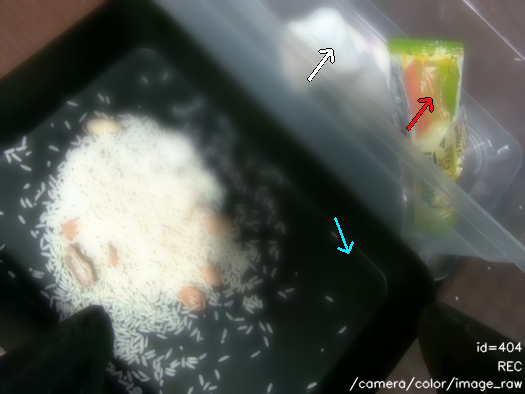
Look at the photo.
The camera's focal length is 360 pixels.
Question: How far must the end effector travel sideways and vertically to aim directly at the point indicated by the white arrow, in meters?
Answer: 0.046 m to the right and 0.057 m up

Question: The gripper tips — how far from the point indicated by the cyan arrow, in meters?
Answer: about 0.165 m

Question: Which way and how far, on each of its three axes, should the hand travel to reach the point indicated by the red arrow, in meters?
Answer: 0.117 m to the right, 0.025 m up and 0.181 m forward

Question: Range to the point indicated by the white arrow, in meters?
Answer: about 0.232 m

